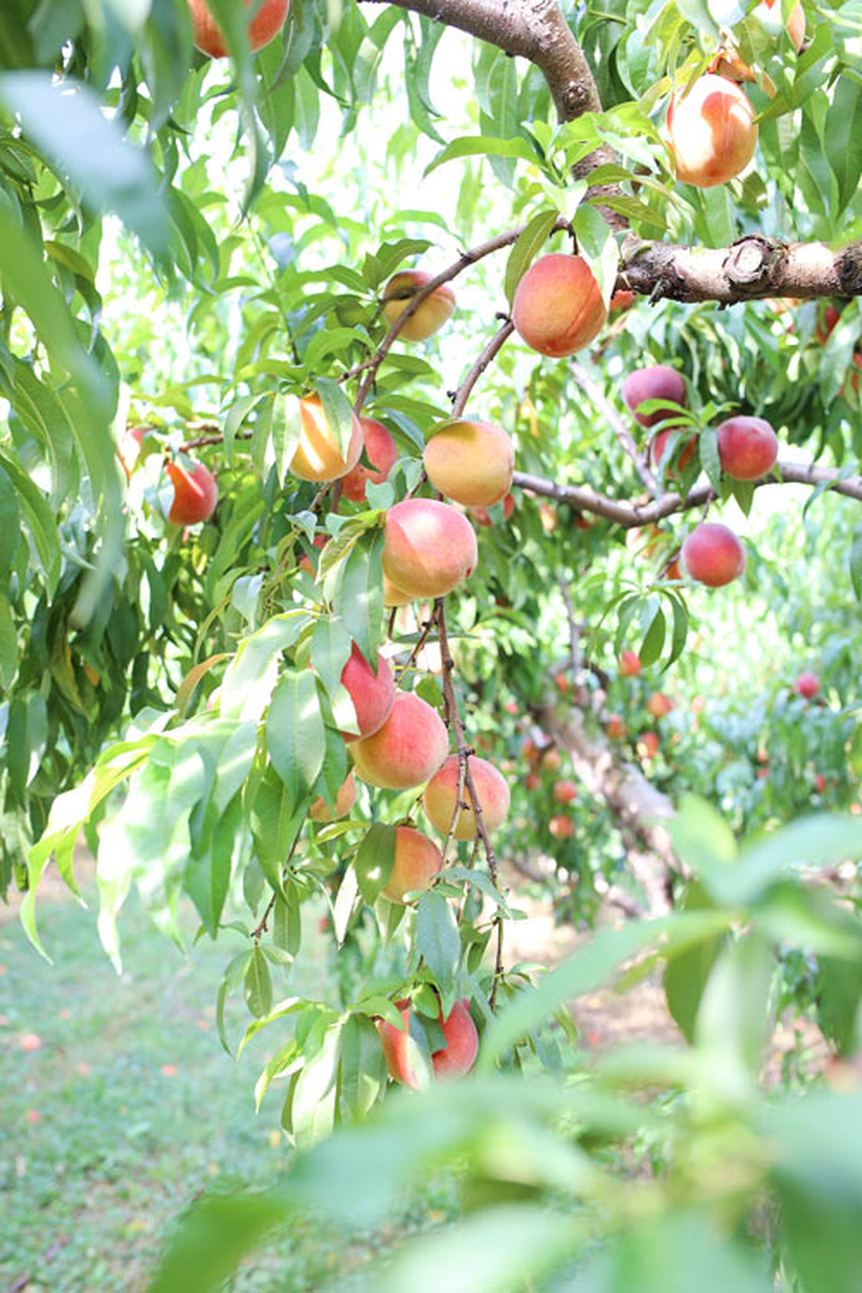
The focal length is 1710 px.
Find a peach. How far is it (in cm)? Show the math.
Pixel: (711, 131)
Edges: (705, 187), (718, 76)
Apparent span = √((718 − 705)² + (187 − 76)²) = 112 px
Real span ≈ 8.5 cm
Distance = focal length × real span / apparent span = 1710 × 8.5 / 112 = 129.8 cm
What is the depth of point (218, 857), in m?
0.951
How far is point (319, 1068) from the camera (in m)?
1.116
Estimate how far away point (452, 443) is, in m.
1.263
